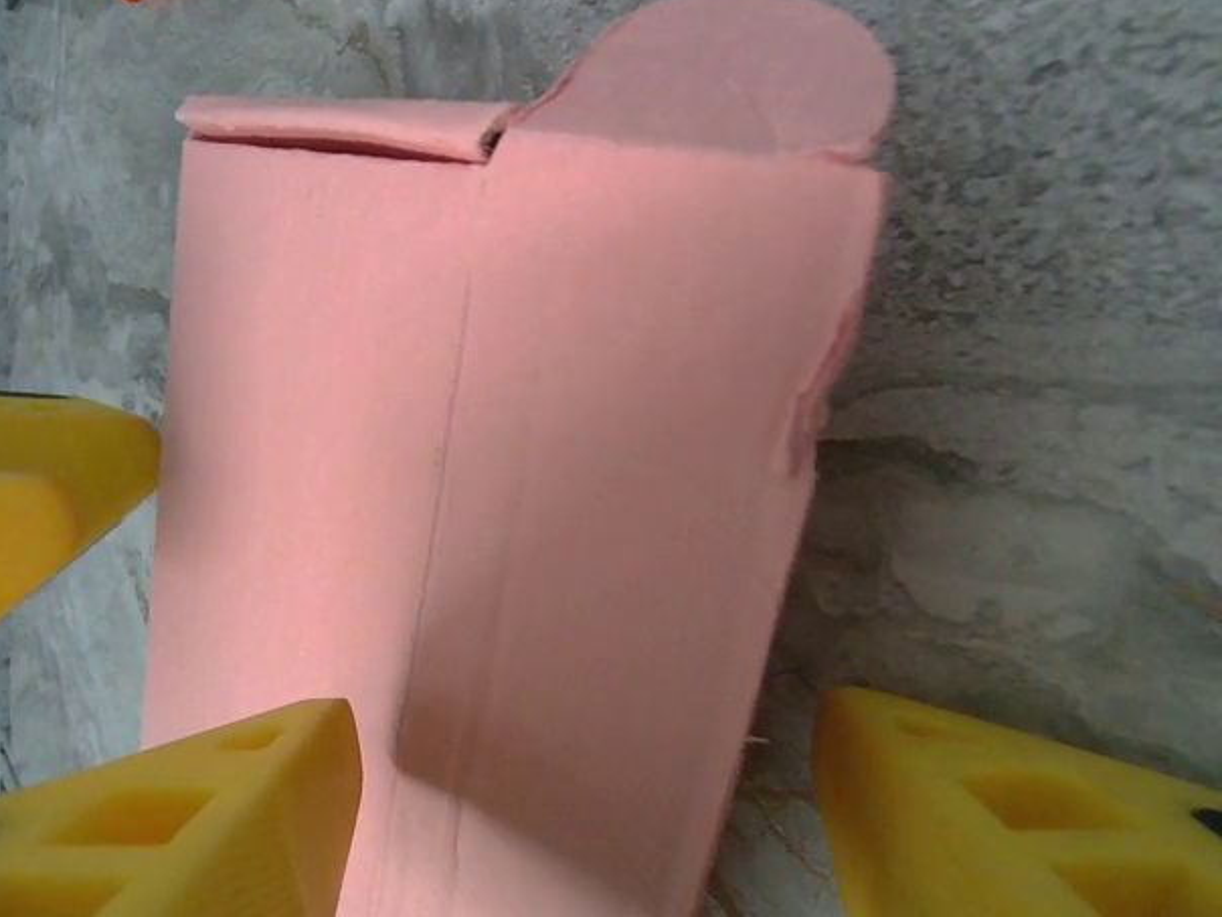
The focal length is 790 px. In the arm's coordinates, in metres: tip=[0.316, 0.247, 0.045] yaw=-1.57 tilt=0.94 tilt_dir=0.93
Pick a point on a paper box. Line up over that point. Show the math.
Paper box: at (492, 452)
Spot straight below the gripper: (586, 731)
Offset right in the picture: about 0.003 m
Offset up in the picture: about 0.033 m
Picture right, in the arm's axes = (cos(yaw), sin(yaw)) = (cos(-1.57), sin(-1.57)) = (0.001, -1.000)
Picture up, in the arm's axes = (-sin(yaw), cos(yaw)) = (1.000, 0.001)
Move = offset right * picture right + offset up * picture up = 0.003 * (0.001, -1.000) + 0.033 * (1.000, 0.001) = (0.033, -0.003) m
Target = tip + move = (0.316, 0.247) + (0.033, -0.003) = (0.349, 0.244) m
Distance to move = sqrt(0.033^2 + (-0.003)^2) = 0.033 m
Lined up before the move (within 0.02 m)? 0.033 >= 0.02, so no
